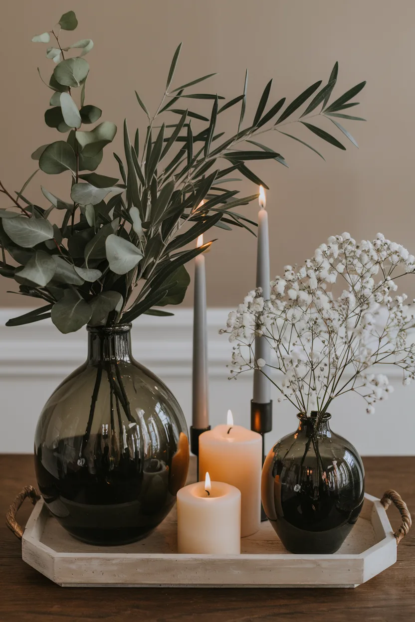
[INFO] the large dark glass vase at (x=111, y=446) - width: 17 cm
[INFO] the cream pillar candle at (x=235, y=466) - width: 8 cm
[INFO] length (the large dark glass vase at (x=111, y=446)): 24 cm
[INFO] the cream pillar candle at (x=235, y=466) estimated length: 13 cm
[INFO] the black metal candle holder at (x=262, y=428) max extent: 15 cm
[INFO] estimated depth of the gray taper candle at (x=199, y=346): 112 cm
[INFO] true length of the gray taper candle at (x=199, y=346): 24 cm
